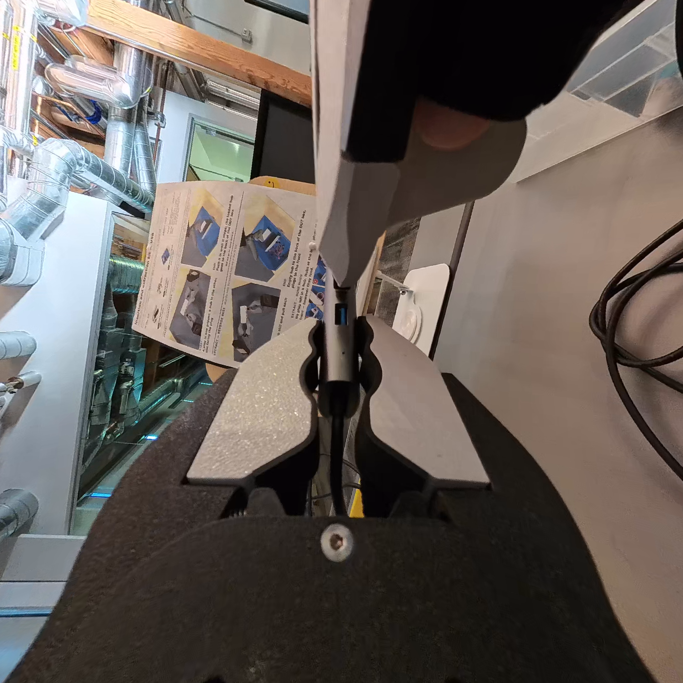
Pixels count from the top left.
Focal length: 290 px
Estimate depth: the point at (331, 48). ~6.2cm
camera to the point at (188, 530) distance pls ~5.4cm
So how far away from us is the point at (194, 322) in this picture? ~47.2cm
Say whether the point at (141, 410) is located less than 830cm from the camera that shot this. yep
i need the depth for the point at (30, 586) ~236.7cm
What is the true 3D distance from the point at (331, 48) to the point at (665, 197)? ~27.6cm
